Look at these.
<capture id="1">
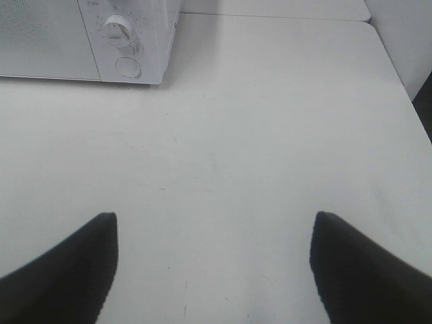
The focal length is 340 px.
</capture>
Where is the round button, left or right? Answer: left
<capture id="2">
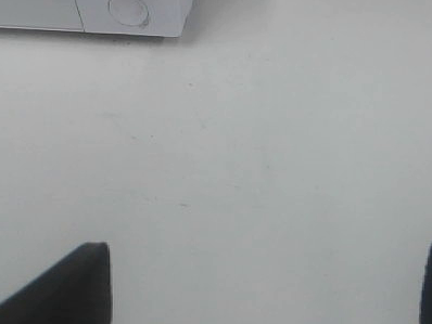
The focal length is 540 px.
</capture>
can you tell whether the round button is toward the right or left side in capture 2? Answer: left
